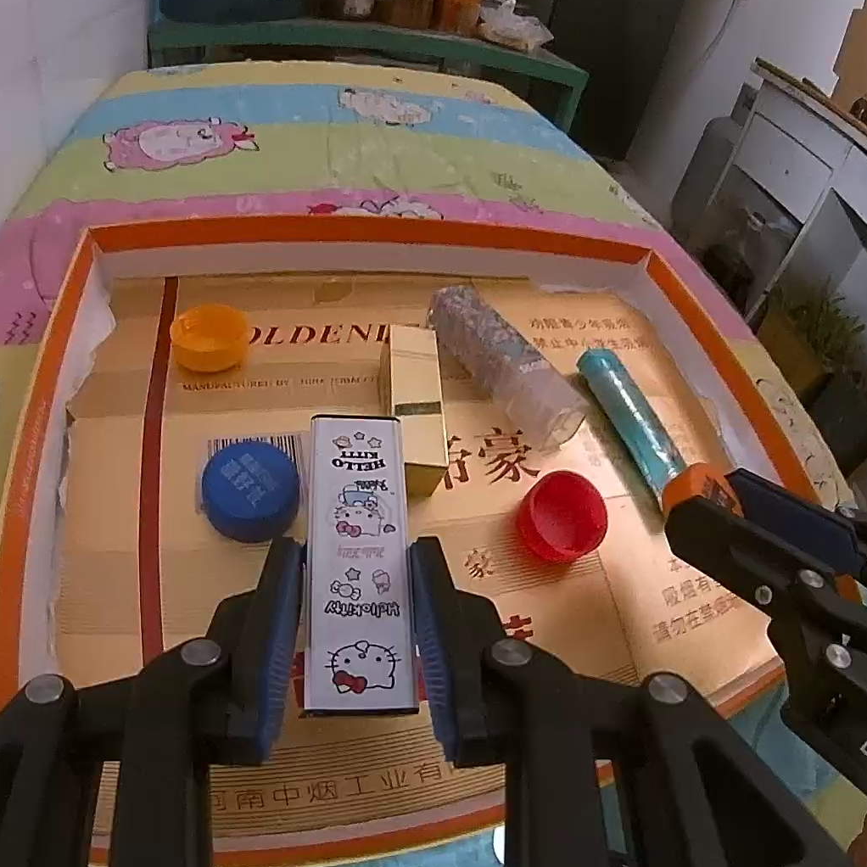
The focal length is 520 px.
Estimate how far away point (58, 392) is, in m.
0.161
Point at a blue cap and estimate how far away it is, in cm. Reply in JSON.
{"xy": [250, 492], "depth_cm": 14.8}
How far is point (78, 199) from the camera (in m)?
0.275
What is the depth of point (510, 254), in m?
0.252
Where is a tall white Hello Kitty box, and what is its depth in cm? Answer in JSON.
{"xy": [360, 590], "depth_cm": 11.5}
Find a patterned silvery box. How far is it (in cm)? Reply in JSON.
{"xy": [500, 360], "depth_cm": 19.1}
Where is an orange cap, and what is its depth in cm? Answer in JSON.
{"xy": [691, 481], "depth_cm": 13.2}
